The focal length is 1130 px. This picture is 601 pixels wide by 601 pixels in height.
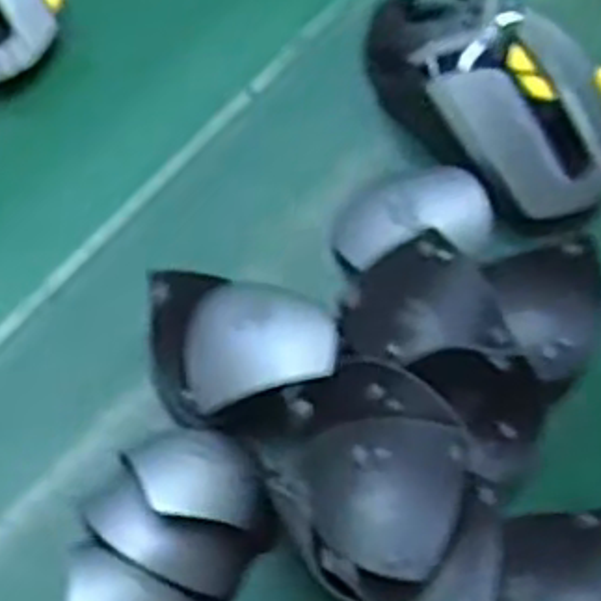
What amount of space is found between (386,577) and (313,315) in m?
0.097

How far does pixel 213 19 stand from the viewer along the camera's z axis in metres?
0.555

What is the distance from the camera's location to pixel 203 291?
0.432 metres

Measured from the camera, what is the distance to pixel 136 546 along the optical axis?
38.0cm

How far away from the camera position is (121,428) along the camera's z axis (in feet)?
1.403

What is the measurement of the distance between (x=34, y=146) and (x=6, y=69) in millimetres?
38

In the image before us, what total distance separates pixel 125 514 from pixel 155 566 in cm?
2.2

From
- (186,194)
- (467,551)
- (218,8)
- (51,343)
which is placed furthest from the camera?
(218,8)

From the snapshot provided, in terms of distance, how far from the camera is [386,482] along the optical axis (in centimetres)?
39.9

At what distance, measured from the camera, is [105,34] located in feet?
1.794

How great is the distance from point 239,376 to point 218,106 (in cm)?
16.2

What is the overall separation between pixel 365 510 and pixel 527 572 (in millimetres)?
71

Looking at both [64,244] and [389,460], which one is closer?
[389,460]

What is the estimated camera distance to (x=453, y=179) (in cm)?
46.9

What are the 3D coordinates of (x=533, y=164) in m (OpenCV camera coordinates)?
(0.091, -0.052, 0.470)

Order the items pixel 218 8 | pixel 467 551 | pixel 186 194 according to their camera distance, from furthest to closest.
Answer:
pixel 218 8 > pixel 186 194 > pixel 467 551

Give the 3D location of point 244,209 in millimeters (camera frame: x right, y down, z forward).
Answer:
(-24, -38, 486)

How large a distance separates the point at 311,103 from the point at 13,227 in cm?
14.3

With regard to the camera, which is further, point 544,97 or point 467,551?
point 544,97

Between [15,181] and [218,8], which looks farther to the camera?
[218,8]

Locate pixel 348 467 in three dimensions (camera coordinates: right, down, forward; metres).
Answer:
(0.017, 0.060, 0.405)

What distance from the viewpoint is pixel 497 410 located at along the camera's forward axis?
42.3 cm

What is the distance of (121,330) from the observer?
18.02 inches
